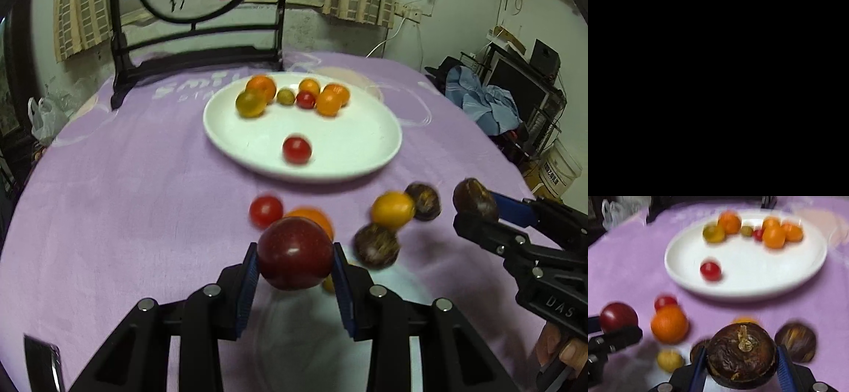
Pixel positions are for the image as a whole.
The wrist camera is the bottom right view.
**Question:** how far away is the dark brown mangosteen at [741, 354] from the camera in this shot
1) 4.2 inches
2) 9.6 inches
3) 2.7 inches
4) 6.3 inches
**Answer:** 1

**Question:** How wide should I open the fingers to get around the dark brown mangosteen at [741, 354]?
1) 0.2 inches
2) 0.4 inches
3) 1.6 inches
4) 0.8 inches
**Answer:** 3

